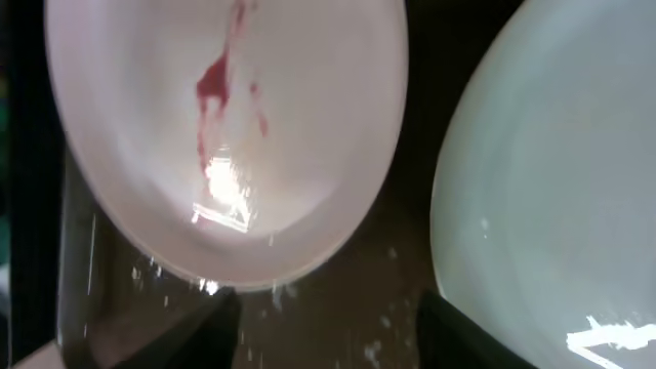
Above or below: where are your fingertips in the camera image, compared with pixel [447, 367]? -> above
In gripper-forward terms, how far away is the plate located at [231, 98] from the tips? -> 0.085 m
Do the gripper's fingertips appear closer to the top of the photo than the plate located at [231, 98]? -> no
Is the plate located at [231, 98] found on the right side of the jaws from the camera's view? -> no
